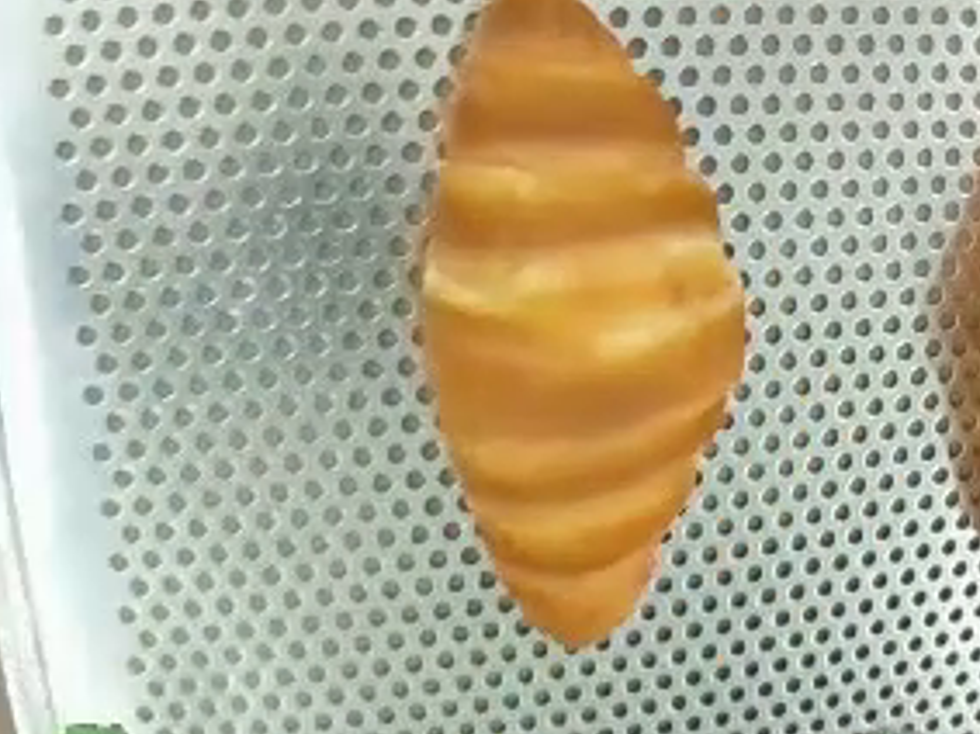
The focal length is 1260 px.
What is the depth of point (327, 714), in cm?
31.1
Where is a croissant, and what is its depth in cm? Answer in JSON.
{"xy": [583, 320], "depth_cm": 24.5}
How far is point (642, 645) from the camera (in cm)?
31.9
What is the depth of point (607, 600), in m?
0.280
